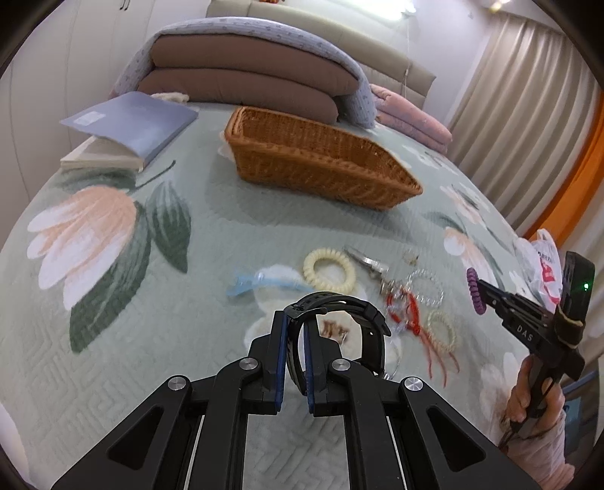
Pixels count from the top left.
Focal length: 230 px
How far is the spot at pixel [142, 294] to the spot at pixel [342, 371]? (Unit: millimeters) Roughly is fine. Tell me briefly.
~157 millimeters

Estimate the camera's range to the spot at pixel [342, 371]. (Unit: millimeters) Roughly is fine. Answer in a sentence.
That's 70 millimeters.

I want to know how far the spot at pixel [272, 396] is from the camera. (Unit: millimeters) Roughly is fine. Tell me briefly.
61 millimeters.

